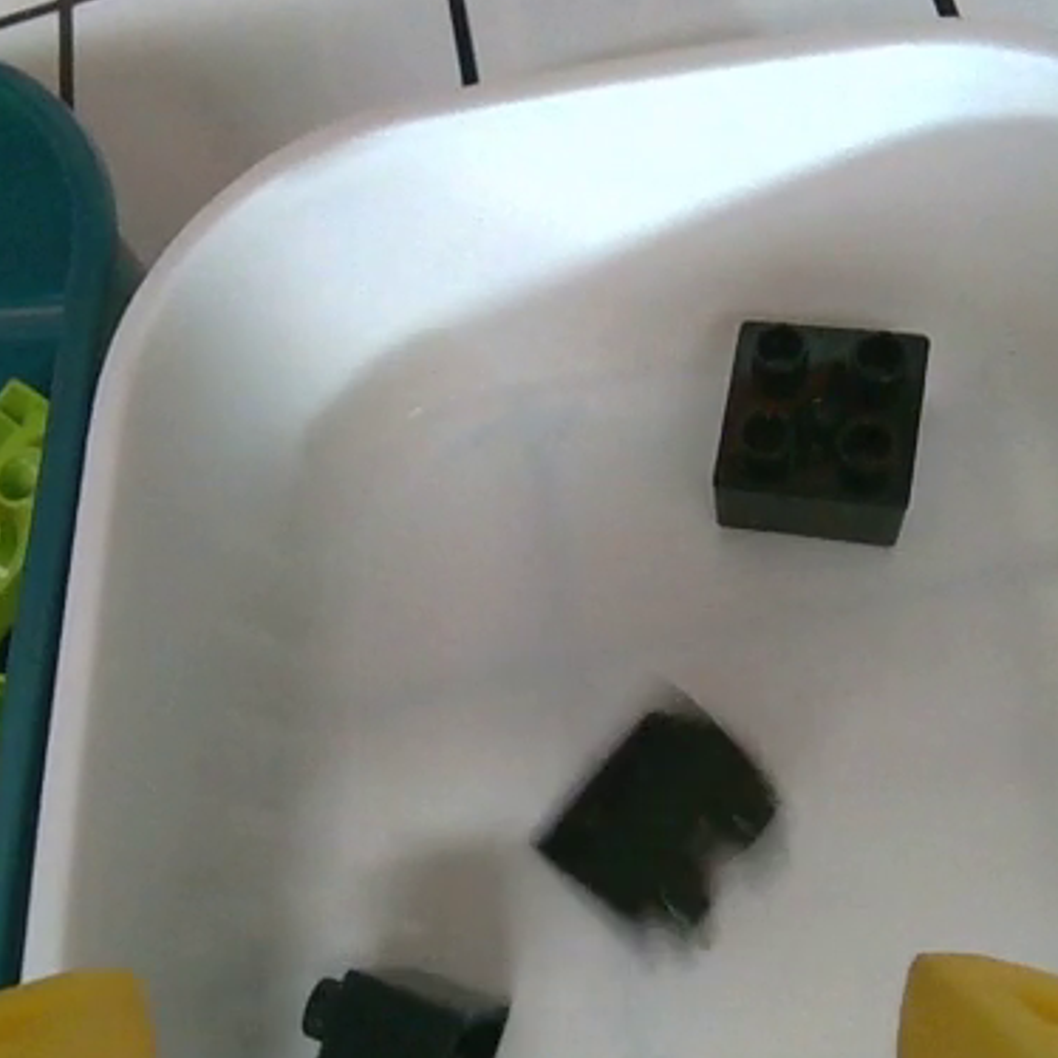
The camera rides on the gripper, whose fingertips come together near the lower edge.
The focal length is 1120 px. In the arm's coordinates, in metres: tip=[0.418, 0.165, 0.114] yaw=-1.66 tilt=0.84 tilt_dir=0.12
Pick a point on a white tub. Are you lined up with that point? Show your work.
White tub: at (397, 550)
Spot straight below the gripper: (651, 1023)
Offset right in the image: about -0.043 m
Offset up in the image: about 0.087 m
Image right, in the arm's axes = (cos(yaw), sin(yaw)) = (cos(-1.66), sin(-1.66)) = (-0.089, -0.996)
Image up, in the arm's axes = (-sin(yaw), cos(yaw)) = (0.996, -0.089)
Move = offset right * image right + offset up * image up = -0.043 * (-0.089, -0.996) + 0.087 * (0.996, -0.089) = (0.090, 0.035) m
New position = tip + move = (0.418, 0.165) + (0.090, 0.035) = (0.508, 0.200) m
Length of the move = sqrt(0.090^2 + 0.035^2) = 0.097 m
Lined up (within 0.02 m)? 0.097 >= 0.02, so no
